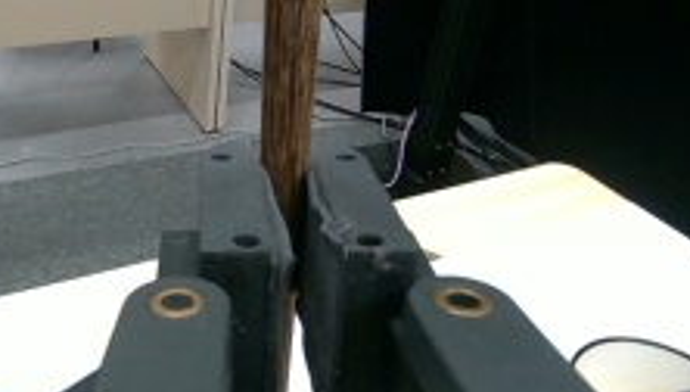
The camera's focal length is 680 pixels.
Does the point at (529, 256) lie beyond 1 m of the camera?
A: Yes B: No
B: No

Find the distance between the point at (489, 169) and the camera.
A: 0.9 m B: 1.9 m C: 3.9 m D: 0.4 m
B: 1.9 m

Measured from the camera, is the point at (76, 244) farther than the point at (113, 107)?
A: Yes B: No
B: No

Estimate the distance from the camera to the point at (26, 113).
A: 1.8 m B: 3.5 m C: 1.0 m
A: 1.8 m

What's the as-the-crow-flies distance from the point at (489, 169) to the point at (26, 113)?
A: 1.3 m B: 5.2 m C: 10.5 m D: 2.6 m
A: 1.3 m

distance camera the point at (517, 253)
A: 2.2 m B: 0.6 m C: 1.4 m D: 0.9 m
B: 0.6 m

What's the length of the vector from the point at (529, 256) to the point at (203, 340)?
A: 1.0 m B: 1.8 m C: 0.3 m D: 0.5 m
D: 0.5 m

